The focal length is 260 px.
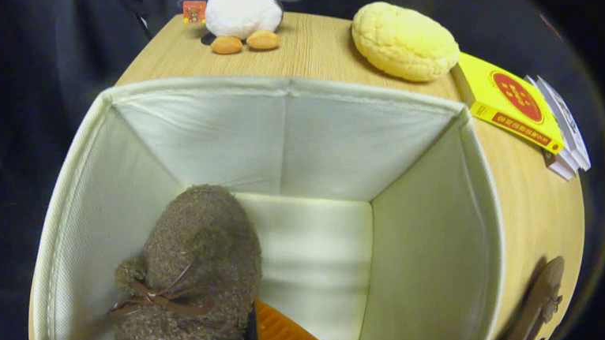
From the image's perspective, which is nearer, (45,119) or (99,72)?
(45,119)

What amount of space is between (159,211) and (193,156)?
6.0 cm

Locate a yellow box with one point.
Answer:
[508, 105]

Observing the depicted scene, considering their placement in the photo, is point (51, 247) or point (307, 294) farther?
point (307, 294)

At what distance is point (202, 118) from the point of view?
0.505ft

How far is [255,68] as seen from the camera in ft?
1.213

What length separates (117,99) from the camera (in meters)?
0.132

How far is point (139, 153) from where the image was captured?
6.49 inches

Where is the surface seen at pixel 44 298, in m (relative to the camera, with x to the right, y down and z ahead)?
(-0.130, 0.075, 0.066)

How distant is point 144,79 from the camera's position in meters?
0.356

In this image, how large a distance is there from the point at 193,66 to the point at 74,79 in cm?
46.4

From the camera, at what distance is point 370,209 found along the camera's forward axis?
25.6 centimetres

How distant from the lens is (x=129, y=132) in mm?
152

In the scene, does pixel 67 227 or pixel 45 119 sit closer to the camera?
pixel 67 227

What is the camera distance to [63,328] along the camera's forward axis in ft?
0.223

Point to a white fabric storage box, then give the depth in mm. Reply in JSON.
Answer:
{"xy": [81, 219], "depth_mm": 106}

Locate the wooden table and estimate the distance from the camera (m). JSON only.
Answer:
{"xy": [310, 50], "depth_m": 0.398}

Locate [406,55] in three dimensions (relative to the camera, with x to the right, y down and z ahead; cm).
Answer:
(15.7, -18.5, 31.3)

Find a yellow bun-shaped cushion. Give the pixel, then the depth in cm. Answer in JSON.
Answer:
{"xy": [405, 39], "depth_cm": 29.9}

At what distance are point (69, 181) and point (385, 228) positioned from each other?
0.801 ft

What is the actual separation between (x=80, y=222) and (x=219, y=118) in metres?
0.114

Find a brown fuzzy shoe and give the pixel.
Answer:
(196, 259)
